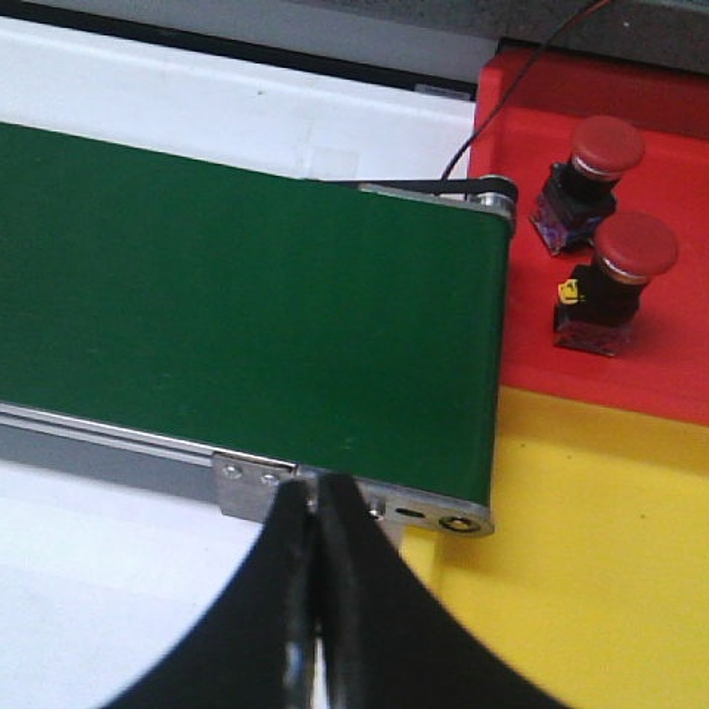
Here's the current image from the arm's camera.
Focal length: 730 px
Along the line the hand is pointing, how far ahead of the fingertips does the red button at (631, 240) lie in inches?

9.5

How distant is the red tray at (703, 361) from the gripper fingertips in inches?

13.9

What distance is the yellow tray at (628, 582) from the robot's fingertips in inches?

10.7

